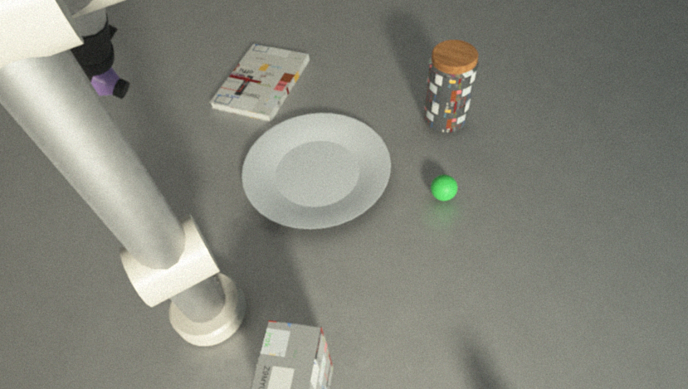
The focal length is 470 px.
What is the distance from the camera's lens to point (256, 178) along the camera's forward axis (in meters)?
0.809

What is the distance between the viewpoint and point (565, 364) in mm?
610

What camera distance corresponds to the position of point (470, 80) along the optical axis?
76.9 centimetres

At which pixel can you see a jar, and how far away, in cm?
(450, 85), 76.7 cm

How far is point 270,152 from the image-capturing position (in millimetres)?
848

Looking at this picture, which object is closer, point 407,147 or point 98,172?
point 98,172

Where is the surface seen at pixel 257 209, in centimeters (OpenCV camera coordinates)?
(-14.0, 2.4, 76.2)

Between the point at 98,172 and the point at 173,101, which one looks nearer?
the point at 98,172

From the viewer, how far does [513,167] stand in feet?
2.642

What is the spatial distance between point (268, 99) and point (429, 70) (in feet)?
1.064

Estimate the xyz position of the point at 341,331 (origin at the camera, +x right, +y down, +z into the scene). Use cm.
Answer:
(-0.3, 19.2, 65.6)

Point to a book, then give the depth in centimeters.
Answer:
[261,82], 95.5 centimeters

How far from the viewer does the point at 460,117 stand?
831 millimetres

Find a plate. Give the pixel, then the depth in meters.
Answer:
(316, 171), 0.824 meters

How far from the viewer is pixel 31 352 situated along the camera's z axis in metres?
0.667

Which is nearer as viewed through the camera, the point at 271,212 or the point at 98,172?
the point at 98,172

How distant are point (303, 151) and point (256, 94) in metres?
0.177

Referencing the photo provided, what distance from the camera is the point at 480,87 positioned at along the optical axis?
3.047 ft

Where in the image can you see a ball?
[444, 187]

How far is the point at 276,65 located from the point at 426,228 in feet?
1.594

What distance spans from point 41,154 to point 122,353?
468 mm
